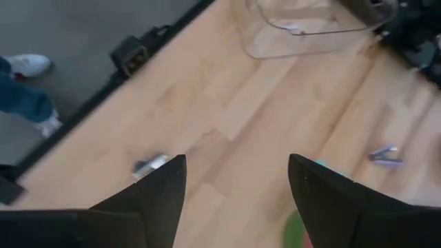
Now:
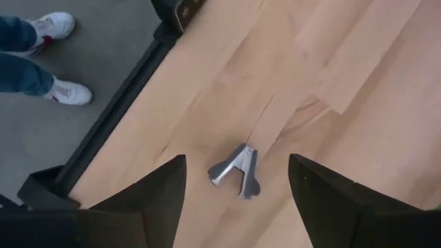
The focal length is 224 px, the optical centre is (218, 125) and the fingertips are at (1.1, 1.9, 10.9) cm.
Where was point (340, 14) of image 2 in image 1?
[234, 78]
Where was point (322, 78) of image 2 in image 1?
[220, 115]
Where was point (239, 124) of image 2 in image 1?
[161, 139]
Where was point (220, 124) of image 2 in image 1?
[148, 138]
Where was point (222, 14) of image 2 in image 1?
[158, 70]
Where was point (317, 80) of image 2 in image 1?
[217, 117]
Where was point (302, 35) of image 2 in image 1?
[209, 88]
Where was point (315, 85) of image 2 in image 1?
[215, 119]
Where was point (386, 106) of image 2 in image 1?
[261, 138]
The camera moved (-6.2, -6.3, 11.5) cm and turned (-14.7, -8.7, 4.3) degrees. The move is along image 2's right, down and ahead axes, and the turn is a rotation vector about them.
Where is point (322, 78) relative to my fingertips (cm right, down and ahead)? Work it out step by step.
Match in image 1: (220, 115)
Lens distortion: small
Corrected for the turn = (220, 115) rotated by (14.7, 8.7, -4.3) degrees = (252, 53)
Parallax in x = 252 - 322 = -70 px
Pixels from centre = 252 - 218 = 34 px
Depth = (focal length · move right - pixels from centre · move ahead) / parallax = (224 · (-6.2) - 34 · 11.5) / (-70) = (-1388.8 - 391) / (-70) = -1779.8 / (-70) = 25.4 cm
Right of the camera = (x - centre x) · depth / focal length = (322 - 218) · 25.4 / 224 = 11.8 cm
Down from the camera = (y - centre y) · depth / focal length = (78 - 125) · 25.4 / 224 = -5.3 cm
Offset = (right, down, depth) - fingertips = (11.8, -5.3, 25.4) - (1.1, 1.9, 10.9) = (10.7, -7.2, 14.5) cm
Between the fingers? no
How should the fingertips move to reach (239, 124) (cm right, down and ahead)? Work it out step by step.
Match in image 1: (161, 139)
Lens distortion: small
Corrected for the turn = (161, 139) rotated by (14.7, 8.7, -4.3) degrees = (195, 84)
Parallax in x = 195 - 239 = -44 px
Pixels from centre = 195 - 218 = -23 px
Depth = (focal length · move right - pixels from centre · move ahead) / parallax = (224 · (-6.2) - (-23) · 11.5) / (-44) = (-1388.8 - (-264.5)) / (-44) = -1124.3 / (-44) = 25.6 cm
Right of the camera = (x - centre x) · depth / focal length = (239 - 218) · 25.6 / 224 = 2.4 cm
Down from the camera = (y - centre y) · depth / focal length = (124 - 125) · 25.6 / 224 = -0.1 cm
Offset = (right, down, depth) - fingertips = (2.4, -0.1, 25.6) - (1.1, 1.9, 10.9) = (1.3, -2.0, 14.7) cm
Between the fingers? no
